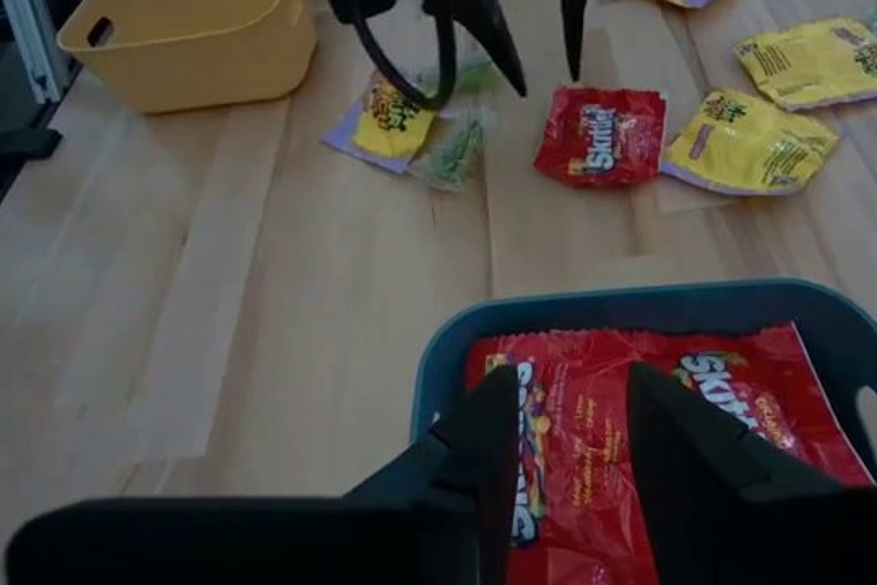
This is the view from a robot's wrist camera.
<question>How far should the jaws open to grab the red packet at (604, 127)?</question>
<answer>Roughly 0.067 m</answer>
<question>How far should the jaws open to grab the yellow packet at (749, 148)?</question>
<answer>Roughly 0.071 m</answer>
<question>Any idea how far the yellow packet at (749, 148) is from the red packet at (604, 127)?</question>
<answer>Roughly 0.079 m</answer>
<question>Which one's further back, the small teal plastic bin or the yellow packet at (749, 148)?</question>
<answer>The yellow packet</answer>
